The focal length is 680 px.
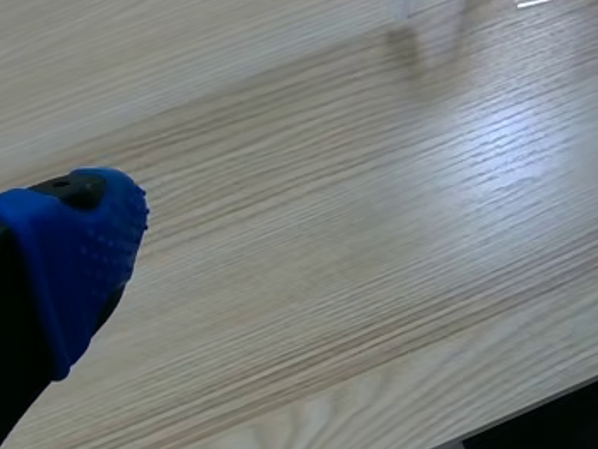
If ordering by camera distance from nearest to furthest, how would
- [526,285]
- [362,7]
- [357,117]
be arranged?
[526,285] < [357,117] < [362,7]

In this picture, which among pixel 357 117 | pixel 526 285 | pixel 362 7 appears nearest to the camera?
pixel 526 285

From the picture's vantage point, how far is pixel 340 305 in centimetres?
29.0

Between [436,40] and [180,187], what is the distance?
148 mm

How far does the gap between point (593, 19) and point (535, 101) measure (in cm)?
5.9

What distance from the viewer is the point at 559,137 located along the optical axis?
299 millimetres

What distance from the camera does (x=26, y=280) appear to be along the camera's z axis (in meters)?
0.087

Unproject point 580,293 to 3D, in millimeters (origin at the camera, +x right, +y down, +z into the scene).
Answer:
(115, 28, 269)

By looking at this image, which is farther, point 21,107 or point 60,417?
point 21,107

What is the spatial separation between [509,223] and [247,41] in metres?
0.171

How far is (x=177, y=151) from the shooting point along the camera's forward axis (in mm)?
341

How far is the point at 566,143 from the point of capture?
29.7 cm

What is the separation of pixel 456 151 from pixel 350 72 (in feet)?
0.235

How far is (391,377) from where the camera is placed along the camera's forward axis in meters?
0.273

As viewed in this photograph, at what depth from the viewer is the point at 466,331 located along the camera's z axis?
274 millimetres

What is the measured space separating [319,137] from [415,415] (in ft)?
0.447

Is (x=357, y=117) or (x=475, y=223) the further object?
(x=357, y=117)

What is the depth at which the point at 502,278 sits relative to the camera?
0.915ft

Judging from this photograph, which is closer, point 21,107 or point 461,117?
point 461,117

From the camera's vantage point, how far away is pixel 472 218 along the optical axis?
11.52 inches

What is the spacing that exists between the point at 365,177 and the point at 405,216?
0.028m

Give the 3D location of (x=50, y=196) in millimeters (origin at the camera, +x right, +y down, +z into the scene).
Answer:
(-32, -4, 92)

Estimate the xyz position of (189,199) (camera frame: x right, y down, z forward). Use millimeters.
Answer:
(-52, -12, 328)
